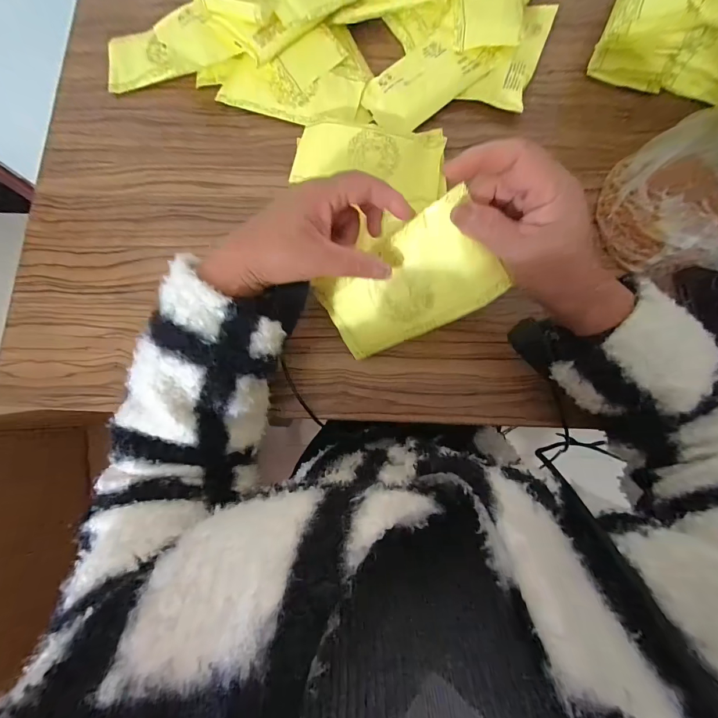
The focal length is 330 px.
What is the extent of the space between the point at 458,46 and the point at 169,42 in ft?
1.14

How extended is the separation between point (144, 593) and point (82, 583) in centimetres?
11.2

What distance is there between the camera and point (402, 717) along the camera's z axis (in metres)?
0.14

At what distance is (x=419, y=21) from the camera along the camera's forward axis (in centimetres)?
41.1

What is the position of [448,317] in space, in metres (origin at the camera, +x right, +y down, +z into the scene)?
(0.076, -0.035, 0.277)

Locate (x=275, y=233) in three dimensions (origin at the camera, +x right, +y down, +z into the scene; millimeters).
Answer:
(-61, -92, 240)

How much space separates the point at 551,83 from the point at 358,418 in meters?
0.48

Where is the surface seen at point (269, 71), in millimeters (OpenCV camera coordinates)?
(-110, -352, 403)

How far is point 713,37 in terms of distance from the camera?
344 millimetres

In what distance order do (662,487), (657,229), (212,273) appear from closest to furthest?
(212,273)
(662,487)
(657,229)

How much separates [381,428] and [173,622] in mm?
360

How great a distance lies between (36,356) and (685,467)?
62.6 centimetres

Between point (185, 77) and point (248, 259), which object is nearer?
point (248, 259)

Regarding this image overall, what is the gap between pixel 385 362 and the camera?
1.183ft

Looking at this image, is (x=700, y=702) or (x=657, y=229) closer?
(x=700, y=702)

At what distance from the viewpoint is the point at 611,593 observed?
16.5 centimetres

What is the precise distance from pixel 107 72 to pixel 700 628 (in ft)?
2.43

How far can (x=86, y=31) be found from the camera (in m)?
0.44

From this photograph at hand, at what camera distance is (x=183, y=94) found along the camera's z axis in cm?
42.3

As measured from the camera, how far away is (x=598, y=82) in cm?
40.9

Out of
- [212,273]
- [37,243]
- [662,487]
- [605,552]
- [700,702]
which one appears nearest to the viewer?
[700,702]

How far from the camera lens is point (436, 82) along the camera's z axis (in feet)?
1.33
